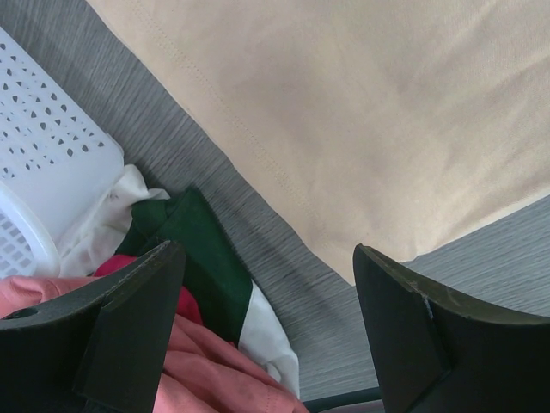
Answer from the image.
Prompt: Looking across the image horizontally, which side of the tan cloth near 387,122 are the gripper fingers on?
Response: left

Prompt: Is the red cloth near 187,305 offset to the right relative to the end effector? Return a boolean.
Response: false

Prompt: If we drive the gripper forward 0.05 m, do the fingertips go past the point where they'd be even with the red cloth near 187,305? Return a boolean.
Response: true

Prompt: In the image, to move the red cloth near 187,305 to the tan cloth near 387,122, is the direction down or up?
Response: up

